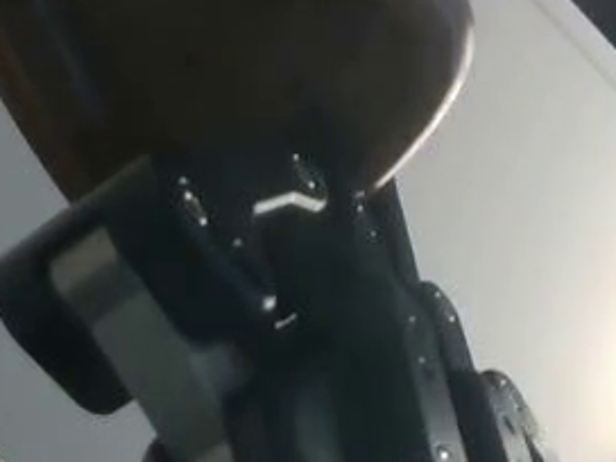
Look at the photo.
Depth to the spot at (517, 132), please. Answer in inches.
About 56.0 in.
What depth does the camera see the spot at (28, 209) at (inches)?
About 53.0 in.
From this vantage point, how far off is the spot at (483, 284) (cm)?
About 149.3 cm.
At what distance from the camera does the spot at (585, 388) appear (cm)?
About 158.7 cm.
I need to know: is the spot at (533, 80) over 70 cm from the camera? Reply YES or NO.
YES.
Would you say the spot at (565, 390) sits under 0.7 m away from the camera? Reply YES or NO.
NO.
